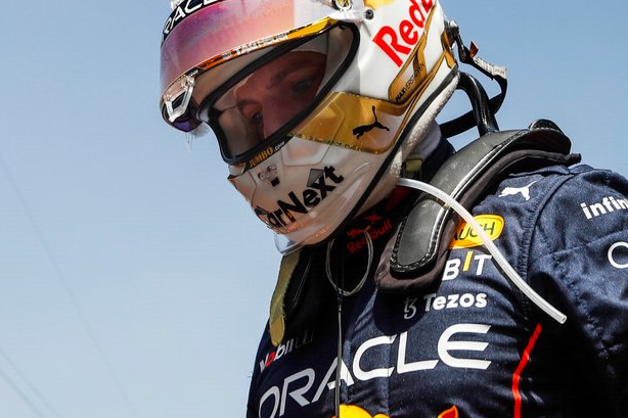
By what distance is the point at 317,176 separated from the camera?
85.5 inches

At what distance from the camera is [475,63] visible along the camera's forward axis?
260cm

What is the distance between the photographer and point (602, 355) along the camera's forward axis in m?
1.69

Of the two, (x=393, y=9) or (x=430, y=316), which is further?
(x=393, y=9)

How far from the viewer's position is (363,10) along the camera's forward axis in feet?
7.55

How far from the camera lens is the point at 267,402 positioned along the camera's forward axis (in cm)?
213

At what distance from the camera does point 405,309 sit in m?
1.90

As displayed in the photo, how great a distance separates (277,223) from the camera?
2.26 meters

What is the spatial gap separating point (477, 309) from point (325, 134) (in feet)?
1.78

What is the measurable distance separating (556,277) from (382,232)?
523mm

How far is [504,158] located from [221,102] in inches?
25.5

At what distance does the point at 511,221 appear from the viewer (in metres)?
1.90

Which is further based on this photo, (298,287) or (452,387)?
(298,287)

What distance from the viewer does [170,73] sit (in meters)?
2.38

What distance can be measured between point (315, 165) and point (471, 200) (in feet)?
1.18

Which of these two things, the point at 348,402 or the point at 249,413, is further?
the point at 249,413

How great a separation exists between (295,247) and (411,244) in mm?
423

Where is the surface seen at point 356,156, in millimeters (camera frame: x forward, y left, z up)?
(2174, -86, 106)

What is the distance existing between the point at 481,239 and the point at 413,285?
0.14 meters

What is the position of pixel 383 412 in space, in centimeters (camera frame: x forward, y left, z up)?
(180, -12, -34)

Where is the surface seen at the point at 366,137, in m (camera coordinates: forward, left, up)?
(2.19, -0.11, 0.15)
